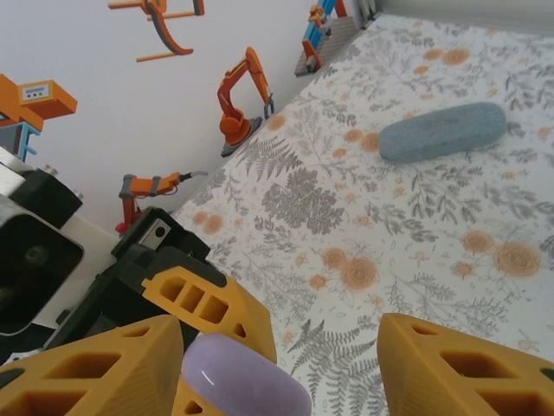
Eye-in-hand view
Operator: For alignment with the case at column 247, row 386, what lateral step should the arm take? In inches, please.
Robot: left: 0.4
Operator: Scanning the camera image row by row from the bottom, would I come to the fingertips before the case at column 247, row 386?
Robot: no
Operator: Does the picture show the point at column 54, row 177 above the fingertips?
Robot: yes
